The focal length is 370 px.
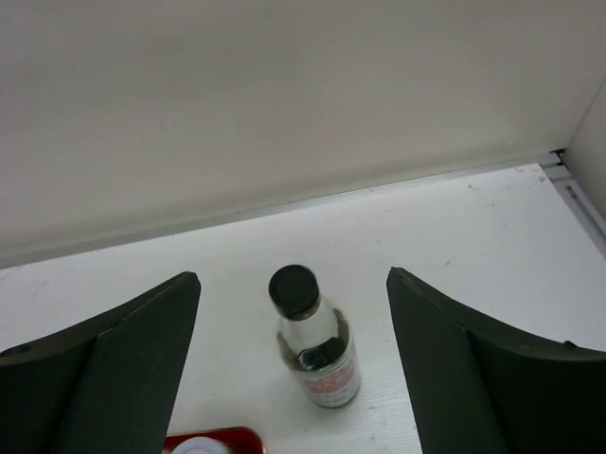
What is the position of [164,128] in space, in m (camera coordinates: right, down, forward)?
(-0.179, -0.130, 0.472)

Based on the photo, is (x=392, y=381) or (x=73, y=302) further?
(x=73, y=302)

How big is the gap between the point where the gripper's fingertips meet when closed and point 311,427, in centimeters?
32.5

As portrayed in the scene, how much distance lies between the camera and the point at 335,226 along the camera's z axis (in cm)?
55.7

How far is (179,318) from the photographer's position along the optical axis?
0.127 m

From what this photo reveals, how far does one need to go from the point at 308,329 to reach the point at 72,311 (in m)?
0.451

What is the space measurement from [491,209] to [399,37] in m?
0.277

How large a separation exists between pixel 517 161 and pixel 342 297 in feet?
1.165

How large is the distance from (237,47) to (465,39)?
0.255 meters

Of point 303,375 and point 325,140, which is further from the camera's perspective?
point 325,140

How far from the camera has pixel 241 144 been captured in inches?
19.98

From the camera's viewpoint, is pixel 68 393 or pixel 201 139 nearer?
pixel 68 393

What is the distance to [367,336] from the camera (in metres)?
0.455

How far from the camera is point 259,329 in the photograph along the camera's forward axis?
0.481 meters

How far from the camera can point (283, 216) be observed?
58.4cm

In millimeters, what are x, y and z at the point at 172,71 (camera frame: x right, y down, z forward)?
(-147, -177, 412)

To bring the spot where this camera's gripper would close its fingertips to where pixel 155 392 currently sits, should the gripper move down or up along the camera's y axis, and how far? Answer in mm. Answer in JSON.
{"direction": "down", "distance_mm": 28}

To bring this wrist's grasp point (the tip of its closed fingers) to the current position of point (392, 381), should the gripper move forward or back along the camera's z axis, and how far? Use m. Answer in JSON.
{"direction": "forward", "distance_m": 0.272}

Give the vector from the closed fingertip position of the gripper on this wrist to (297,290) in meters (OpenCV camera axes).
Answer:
(0.001, 0.017, 0.075)

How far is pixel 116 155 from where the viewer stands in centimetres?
50.0

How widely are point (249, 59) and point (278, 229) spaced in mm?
248

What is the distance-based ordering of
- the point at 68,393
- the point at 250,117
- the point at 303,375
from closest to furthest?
the point at 68,393
the point at 303,375
the point at 250,117

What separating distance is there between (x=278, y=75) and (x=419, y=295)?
38.1 cm

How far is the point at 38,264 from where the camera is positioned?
606mm

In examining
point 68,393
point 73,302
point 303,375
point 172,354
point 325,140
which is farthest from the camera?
point 73,302

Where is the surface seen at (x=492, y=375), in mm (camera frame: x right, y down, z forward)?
(35, 27, 68)

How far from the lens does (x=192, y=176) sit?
0.547m
